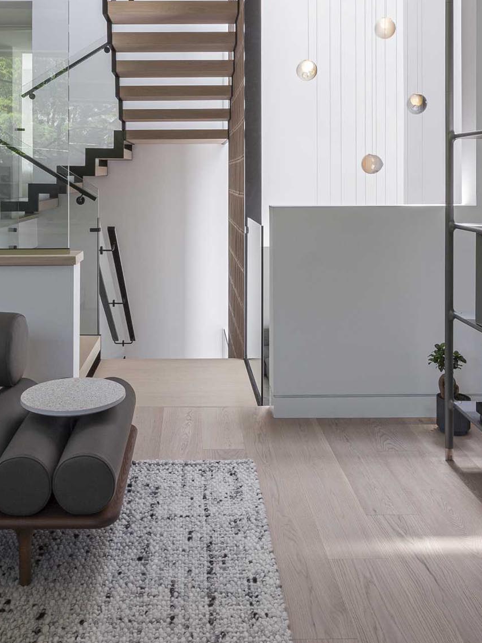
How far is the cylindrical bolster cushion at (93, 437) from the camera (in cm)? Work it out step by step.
Opposite edges: (123, 380), (72, 515)
Real size ≈ 38.0 cm
Size in pixels = √((123 - 72)² + (515 - 380)²) = 144 px
Focal length ≈ 800 px
Distance = focal length × real size / size in pixels = 800 × 38.0 / 144 = 211.1 cm
